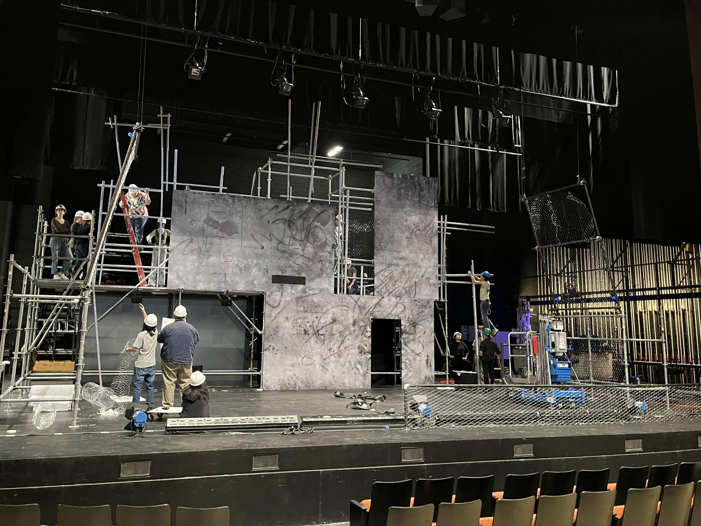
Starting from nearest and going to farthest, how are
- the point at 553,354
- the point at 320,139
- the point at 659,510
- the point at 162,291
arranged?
the point at 659,510 → the point at 553,354 → the point at 162,291 → the point at 320,139

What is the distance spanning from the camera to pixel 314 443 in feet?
20.9

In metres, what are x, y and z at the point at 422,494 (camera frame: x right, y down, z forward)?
(0.61, 1.96, 4.89)

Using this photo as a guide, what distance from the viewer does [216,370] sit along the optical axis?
546 inches

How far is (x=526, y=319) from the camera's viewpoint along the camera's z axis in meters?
16.9

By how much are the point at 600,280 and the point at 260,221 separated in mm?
12811

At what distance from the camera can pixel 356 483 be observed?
639 cm

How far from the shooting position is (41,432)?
7.08 m

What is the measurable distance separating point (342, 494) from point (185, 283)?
776 centimetres

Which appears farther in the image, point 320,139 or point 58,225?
point 320,139

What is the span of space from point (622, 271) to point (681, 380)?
3400mm

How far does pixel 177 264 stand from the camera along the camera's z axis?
1286 cm

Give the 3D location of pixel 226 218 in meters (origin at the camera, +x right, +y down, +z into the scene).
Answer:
(-2.82, -1.00, 13.24)

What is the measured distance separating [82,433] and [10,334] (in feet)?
35.1

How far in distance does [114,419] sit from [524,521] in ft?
20.4

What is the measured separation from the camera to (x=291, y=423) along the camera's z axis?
713cm

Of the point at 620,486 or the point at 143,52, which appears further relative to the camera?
the point at 143,52

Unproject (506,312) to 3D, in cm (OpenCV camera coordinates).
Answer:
(621, 198, 2307)

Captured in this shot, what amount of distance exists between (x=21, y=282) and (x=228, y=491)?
43.7 feet

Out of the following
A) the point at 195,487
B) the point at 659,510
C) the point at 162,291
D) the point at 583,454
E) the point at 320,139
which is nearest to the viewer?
the point at 659,510

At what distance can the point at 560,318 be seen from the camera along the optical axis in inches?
443

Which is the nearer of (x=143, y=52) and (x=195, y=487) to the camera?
(x=195, y=487)

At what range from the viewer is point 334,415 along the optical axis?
8.46m
